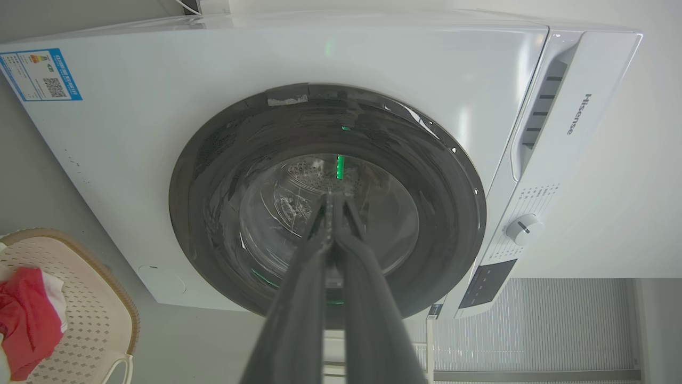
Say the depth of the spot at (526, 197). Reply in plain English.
42.4 cm.
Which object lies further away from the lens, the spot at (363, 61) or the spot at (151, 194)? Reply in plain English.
The more distant is the spot at (151, 194).
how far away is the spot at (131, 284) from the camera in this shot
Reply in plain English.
I'd say 59.4 cm.
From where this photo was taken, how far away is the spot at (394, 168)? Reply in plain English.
The depth is 37.1 cm.
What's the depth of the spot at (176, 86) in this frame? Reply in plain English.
34.4 cm or so.
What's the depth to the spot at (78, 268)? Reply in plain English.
Looks like 37.0 cm.
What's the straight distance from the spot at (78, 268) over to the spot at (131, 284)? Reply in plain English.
About 27.0 cm.
